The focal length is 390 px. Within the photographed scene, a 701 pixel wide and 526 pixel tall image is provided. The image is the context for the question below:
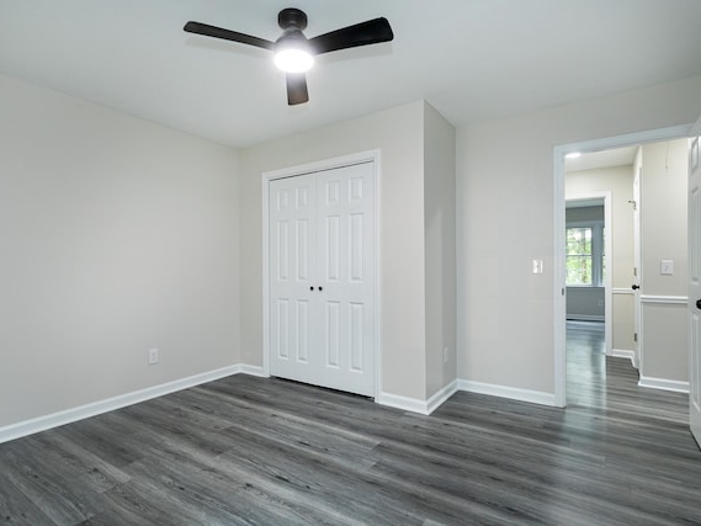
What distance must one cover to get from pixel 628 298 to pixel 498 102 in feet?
11.6

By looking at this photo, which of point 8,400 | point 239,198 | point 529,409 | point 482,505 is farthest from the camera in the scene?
point 239,198

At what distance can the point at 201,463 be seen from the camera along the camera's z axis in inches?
89.2

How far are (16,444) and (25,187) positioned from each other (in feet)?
5.59

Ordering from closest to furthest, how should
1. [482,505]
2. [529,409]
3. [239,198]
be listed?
[482,505] → [529,409] → [239,198]

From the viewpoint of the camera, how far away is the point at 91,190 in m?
3.00

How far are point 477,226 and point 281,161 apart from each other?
78.4 inches

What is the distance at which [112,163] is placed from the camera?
3141 millimetres

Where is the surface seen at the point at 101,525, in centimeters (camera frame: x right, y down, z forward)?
(-111, 117, 171)

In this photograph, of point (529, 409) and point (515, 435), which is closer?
point (515, 435)

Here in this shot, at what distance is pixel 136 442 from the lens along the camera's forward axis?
252 cm

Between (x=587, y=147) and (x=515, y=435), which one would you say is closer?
(x=515, y=435)

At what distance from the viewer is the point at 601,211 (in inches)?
328

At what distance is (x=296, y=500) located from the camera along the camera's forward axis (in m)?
1.91

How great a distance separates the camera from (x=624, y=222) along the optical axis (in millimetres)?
5166

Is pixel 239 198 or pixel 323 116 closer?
pixel 323 116

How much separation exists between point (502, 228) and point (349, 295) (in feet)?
4.78

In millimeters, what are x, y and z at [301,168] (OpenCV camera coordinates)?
(-477, -914, 3754)

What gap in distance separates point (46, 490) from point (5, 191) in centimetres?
190

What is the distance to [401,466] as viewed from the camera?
2.25 meters

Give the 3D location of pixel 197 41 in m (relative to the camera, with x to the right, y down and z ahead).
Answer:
(-0.89, -1.29, 2.25)

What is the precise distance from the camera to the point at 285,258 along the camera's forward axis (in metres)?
3.93

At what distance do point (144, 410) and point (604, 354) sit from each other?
5357mm
